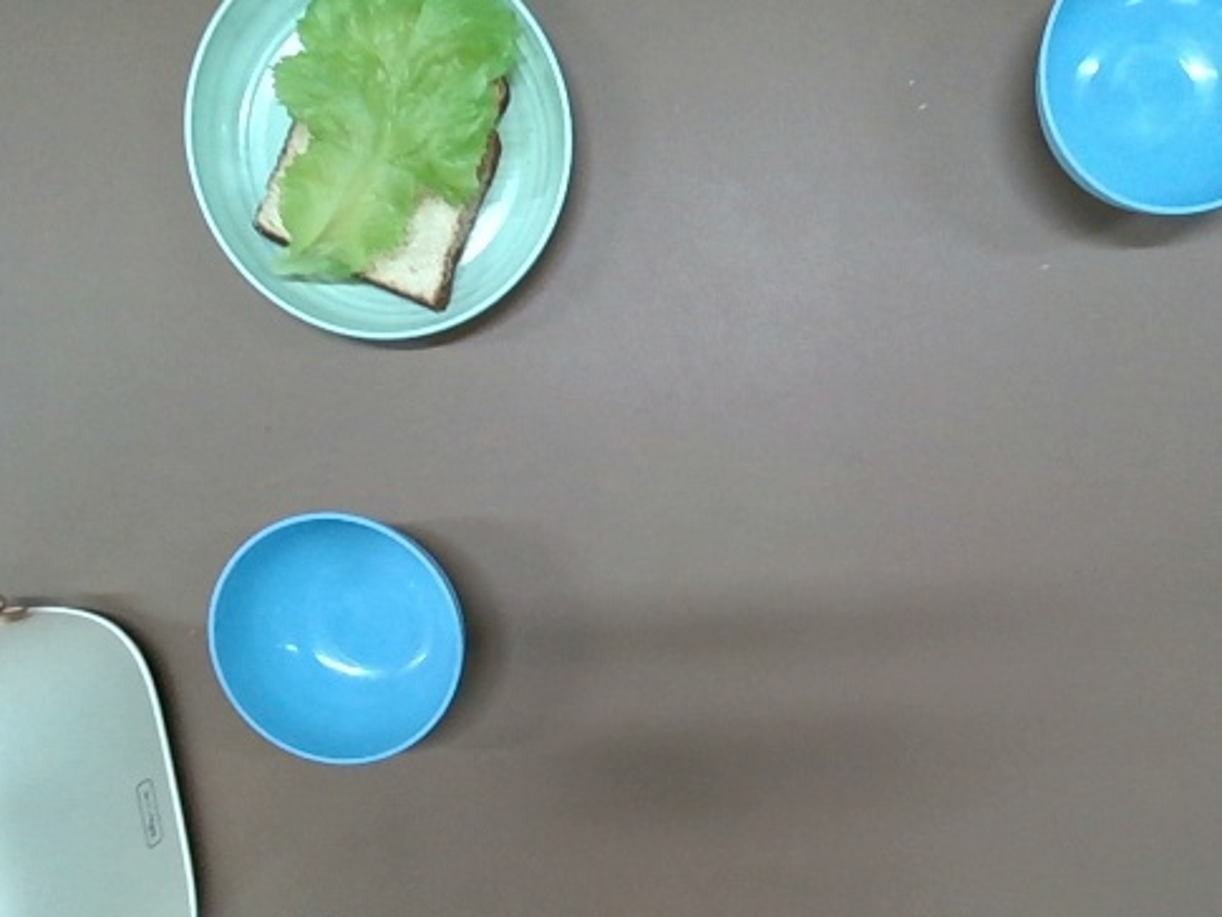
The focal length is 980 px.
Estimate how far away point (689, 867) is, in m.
0.58
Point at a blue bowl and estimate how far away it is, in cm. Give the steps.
Position in the image: (338, 623)
Edge pixels: (210, 638), (462, 638)
Apparent size = 462 - 210 = 252 px
Real size: about 12.9 cm
Distance from the camera = focal length * real size / apparent size = 980 * 12.9 / 252 = 50.2 cm
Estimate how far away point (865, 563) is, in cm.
54.2
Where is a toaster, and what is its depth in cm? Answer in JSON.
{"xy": [36, 842], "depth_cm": 45.1}
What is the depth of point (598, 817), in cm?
57.5
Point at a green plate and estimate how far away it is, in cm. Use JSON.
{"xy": [238, 127], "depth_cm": 50.5}
